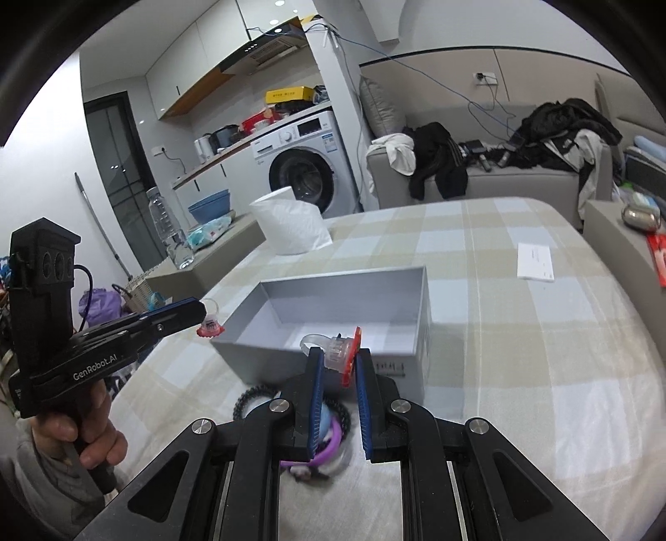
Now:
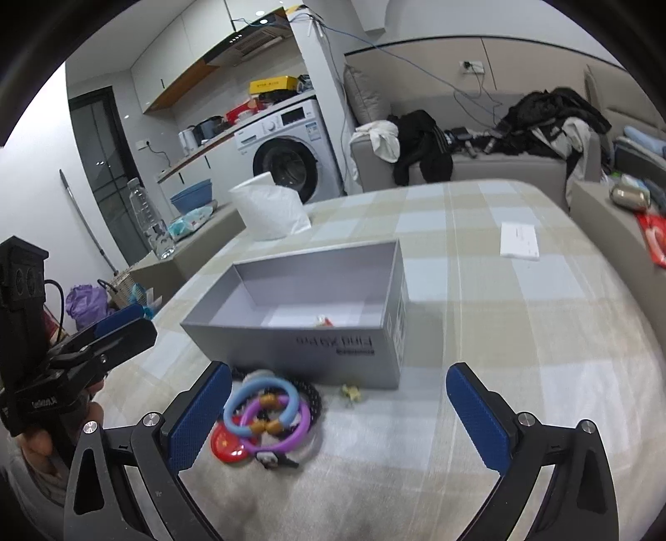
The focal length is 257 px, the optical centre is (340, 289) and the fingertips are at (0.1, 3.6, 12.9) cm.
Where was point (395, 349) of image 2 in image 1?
[422, 371]
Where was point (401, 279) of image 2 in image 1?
[427, 303]
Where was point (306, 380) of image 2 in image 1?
[335, 398]
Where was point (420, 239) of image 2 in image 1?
[441, 260]
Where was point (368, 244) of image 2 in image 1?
[396, 269]
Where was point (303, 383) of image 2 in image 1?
[333, 401]
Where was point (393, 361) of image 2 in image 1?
[421, 383]
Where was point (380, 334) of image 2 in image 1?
[413, 360]
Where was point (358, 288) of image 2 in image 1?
[385, 310]
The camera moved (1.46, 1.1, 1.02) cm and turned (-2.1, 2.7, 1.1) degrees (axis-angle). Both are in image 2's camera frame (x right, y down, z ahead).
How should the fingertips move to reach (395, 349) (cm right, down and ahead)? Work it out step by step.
In image 1: (422, 371)
Lens distortion: too large to triangulate
Depth ≈ 15.6 cm
Right of the camera ≈ 3.4 cm
Down from the camera ≈ 3.8 cm
Offset = (right, down, depth) - fingertips = (3.4, 3.8, 15.6) - (0.1, 3.6, 12.9) = (3.3, 0.2, 2.7) cm
Would the fingertips close on that exact spot? no
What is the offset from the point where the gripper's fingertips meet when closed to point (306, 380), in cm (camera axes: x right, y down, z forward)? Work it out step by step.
In image 1: (335, 398)
Lens distortion: too large to triangulate
Depth ≈ 18.7 cm
Right of the camera ≈ -2.6 cm
Down from the camera ≈ 6.9 cm
Offset = (right, down, depth) - fingertips = (-2.6, 6.9, 18.7) - (0.1, 3.6, 12.9) = (-2.7, 3.3, 5.8) cm
Would the fingertips close on that exact spot? no
